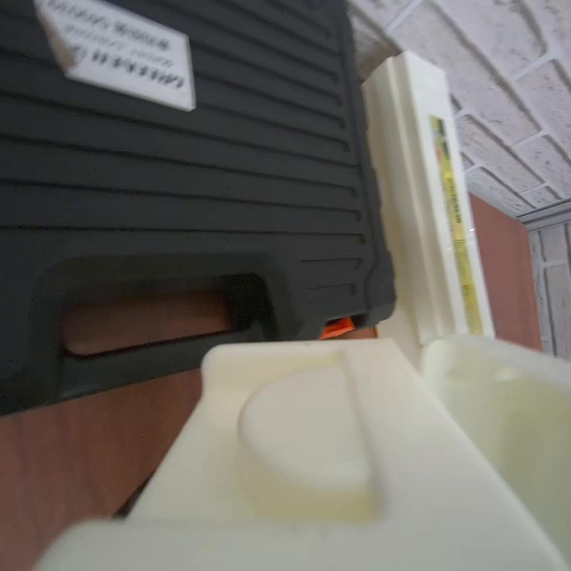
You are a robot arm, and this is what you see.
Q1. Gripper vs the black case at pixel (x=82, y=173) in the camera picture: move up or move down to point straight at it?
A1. up

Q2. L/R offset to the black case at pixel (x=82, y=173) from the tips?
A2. 88 millimeters left

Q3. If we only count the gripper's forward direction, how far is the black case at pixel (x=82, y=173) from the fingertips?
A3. 83 millimeters

